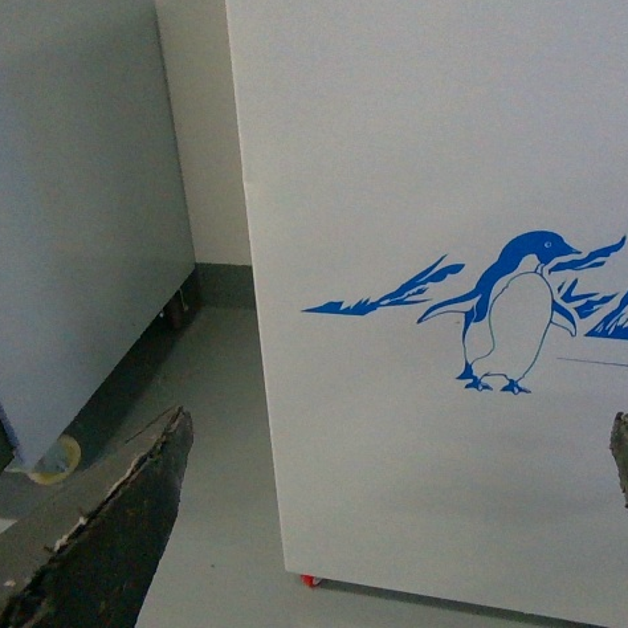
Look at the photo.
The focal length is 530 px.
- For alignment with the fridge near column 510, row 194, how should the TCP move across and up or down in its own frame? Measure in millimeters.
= right: 87; down: 26
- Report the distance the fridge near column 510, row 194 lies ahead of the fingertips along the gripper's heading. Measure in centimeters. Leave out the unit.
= 23.7
